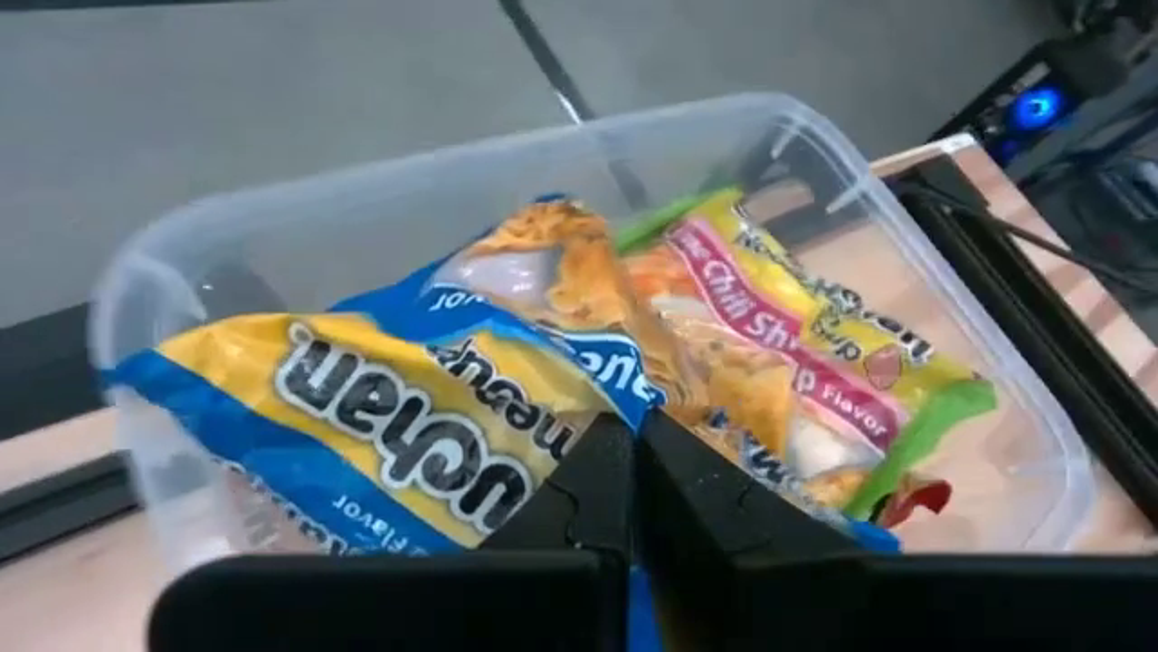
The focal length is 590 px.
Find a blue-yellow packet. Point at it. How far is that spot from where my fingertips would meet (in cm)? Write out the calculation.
Where the fingertips would meet: pixel (637, 434), depth ~ 11.0 cm
Blue-yellow packet: pixel (400, 408), depth ~ 10.2 cm
Ahead = object depth - fingertip depth = 10.2 - 11.0 = -0.8 cm
Right of the fingertips ~ -4.2 cm
Down from the fingertips ~ -0.6 cm
Total distance = sqrt(ahead**2 + right**2 + down**2) = sqrt((-0.8)**2 + (-4.2)**2 + (-0.6)**2) = 4.3 cm
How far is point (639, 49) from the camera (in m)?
1.98
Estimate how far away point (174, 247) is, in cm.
13.0
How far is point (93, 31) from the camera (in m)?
1.33
